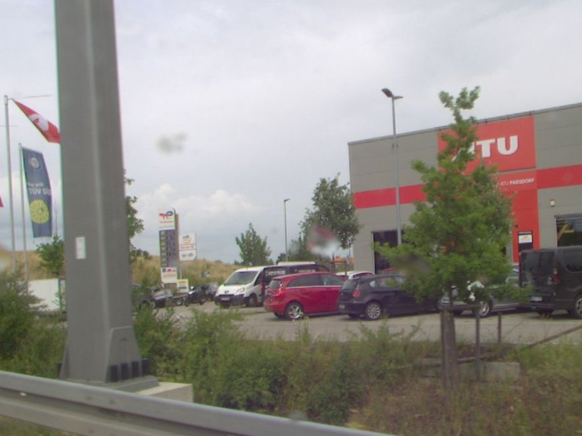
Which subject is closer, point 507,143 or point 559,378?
point 559,378

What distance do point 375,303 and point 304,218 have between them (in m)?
7.14

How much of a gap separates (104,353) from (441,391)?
7.92 metres

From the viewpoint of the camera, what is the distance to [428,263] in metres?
11.2

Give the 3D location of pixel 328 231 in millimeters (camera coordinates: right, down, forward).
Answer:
(1493, 511, 25664)

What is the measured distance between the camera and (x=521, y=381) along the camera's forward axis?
39.3ft

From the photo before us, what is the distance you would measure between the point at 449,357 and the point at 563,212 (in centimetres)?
2471

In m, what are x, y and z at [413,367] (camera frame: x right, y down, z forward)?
(2.57, 3.03, 13.19)

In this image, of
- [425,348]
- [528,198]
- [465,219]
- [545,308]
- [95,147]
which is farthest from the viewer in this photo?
[528,198]

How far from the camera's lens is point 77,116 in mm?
6597

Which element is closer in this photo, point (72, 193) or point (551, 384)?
point (72, 193)

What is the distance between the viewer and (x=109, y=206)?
6415 millimetres

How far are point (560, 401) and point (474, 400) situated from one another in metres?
2.16

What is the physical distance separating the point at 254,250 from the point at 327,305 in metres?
32.8

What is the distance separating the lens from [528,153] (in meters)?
34.5

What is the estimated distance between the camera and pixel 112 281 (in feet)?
20.9

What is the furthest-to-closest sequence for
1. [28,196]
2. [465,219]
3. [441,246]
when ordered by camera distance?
[28,196], [441,246], [465,219]

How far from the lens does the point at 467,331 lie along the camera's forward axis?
1652 centimetres

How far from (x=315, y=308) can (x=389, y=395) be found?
33.4 feet

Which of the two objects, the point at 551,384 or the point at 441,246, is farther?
the point at 441,246

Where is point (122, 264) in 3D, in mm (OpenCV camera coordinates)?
(-1662, 446, 6425)

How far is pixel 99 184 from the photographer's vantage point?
6402 mm

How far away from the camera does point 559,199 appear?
110 ft
